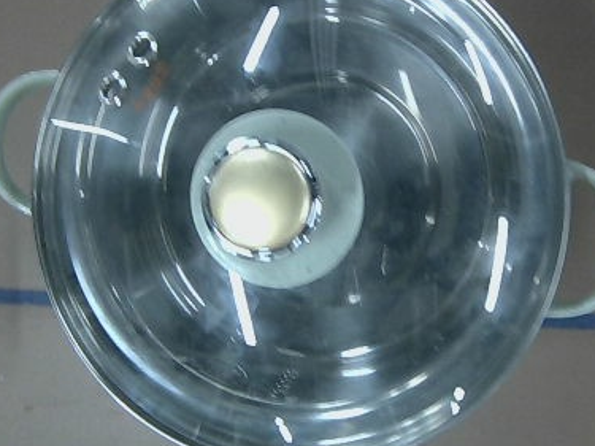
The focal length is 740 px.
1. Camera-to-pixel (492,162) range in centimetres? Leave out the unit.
34.9
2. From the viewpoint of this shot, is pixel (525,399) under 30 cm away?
No
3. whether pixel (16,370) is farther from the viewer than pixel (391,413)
Yes
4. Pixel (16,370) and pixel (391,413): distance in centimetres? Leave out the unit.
28.8
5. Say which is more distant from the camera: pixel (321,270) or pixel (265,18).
pixel (265,18)
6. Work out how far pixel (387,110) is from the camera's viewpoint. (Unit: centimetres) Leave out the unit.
41.0
